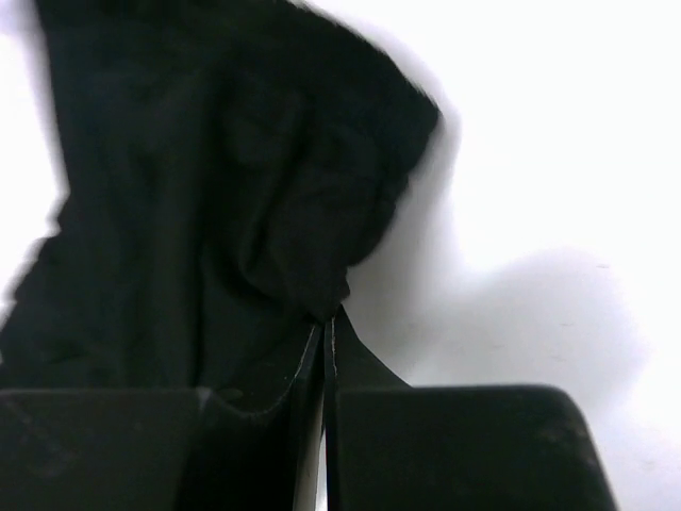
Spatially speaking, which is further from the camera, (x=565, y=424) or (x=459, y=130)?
(x=459, y=130)

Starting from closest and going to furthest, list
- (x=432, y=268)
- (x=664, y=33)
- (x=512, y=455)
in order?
(x=512, y=455) < (x=664, y=33) < (x=432, y=268)

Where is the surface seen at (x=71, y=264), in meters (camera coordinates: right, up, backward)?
(-0.180, -0.004, -0.277)

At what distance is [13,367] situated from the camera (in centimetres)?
30.1

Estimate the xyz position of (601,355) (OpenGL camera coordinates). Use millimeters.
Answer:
(114, -42, -183)

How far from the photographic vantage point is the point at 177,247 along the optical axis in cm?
22.5

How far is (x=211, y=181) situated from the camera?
0.216 meters

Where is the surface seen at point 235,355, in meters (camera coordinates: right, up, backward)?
(-0.056, -0.051, -0.221)

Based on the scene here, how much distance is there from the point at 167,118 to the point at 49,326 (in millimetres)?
179

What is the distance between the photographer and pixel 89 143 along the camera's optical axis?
0.838ft

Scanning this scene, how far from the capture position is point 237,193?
214mm

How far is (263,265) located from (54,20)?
8.41 inches

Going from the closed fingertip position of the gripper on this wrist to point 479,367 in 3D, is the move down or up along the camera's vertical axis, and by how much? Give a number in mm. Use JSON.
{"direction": "down", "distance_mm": 36}

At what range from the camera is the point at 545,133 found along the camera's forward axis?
0.564ft

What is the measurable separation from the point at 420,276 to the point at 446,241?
23 mm

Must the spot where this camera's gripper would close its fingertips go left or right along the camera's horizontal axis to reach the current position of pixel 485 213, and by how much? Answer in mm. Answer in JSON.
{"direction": "right", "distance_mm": 71}

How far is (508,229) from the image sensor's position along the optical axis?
189mm

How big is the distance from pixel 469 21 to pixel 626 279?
12.5cm

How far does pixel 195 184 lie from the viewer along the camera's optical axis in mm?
216

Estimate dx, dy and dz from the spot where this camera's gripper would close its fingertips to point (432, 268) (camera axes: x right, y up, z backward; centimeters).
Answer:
(5.0, 1.4, -6.2)

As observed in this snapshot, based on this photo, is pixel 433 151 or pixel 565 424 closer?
pixel 565 424

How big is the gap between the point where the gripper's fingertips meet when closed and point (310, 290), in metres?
0.042

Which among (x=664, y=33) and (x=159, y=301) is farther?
(x=159, y=301)

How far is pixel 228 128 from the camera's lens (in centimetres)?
21.1

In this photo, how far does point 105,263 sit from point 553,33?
0.877ft

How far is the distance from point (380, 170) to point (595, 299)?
10.8 centimetres

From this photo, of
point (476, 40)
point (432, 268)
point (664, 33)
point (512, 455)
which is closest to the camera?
point (512, 455)
